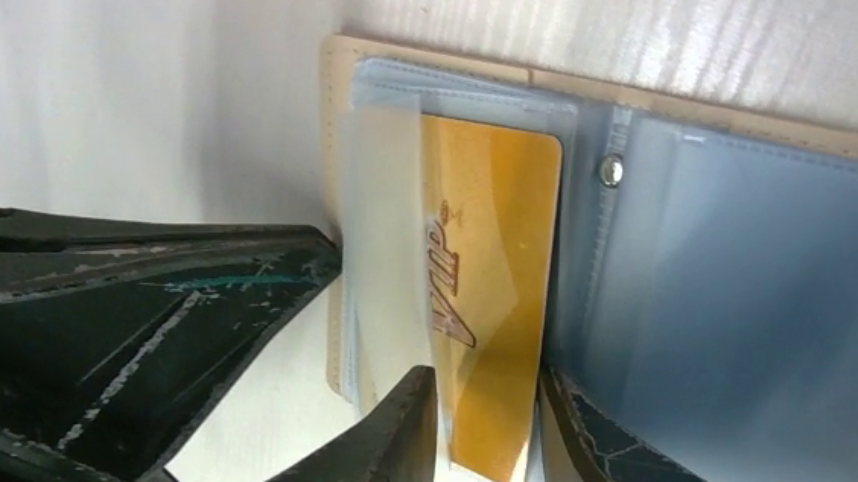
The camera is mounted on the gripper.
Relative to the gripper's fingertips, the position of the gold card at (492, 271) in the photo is higher.
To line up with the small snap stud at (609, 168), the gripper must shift right.
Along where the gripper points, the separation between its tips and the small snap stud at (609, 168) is 0.7 in.
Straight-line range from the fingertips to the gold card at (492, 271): 1.0 in.
